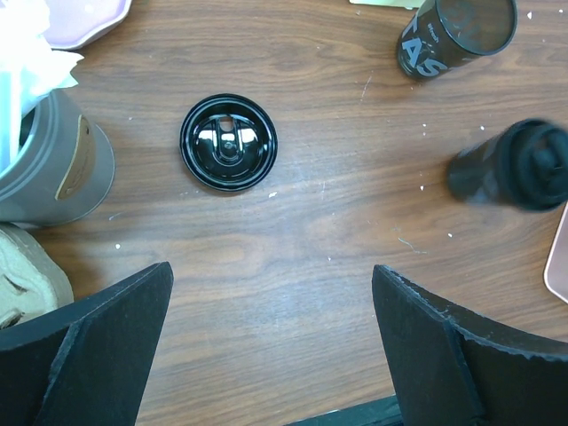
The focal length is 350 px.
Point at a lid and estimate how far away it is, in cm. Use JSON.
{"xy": [227, 139], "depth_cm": 33.2}
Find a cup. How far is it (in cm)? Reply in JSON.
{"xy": [437, 42], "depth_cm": 32.0}
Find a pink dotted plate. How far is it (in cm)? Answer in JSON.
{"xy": [80, 21], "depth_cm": 30.3}
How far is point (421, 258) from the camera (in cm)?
38.8
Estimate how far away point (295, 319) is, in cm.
34.7
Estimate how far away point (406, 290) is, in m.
0.11
